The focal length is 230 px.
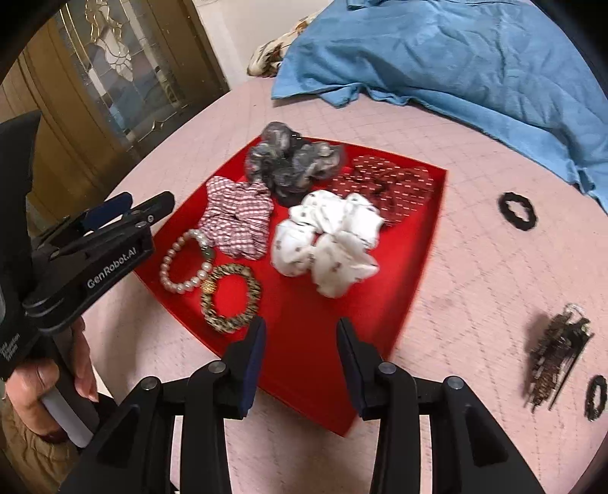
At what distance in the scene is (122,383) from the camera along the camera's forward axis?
0.17 metres

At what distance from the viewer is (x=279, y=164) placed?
0.679 feet

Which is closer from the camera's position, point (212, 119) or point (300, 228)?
point (300, 228)

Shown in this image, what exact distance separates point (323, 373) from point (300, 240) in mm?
98

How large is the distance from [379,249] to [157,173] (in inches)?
17.32

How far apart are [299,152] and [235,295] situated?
0.463 feet

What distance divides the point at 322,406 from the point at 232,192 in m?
0.19

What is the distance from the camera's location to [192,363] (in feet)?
0.54

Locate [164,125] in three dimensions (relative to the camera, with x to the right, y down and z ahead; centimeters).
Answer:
(-57.7, -58.3, 74.4)

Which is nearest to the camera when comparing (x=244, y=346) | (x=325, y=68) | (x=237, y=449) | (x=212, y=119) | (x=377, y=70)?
(x=244, y=346)

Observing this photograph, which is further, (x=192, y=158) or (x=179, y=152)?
(x=179, y=152)

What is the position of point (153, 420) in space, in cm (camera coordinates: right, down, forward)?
(-4.5, 4.8, 4.9)

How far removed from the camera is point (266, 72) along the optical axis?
1.771 ft

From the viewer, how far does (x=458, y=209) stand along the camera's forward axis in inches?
7.73

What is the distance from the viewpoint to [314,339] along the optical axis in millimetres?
157

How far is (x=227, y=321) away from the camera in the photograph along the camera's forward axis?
168 millimetres

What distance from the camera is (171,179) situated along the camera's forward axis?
34.5cm
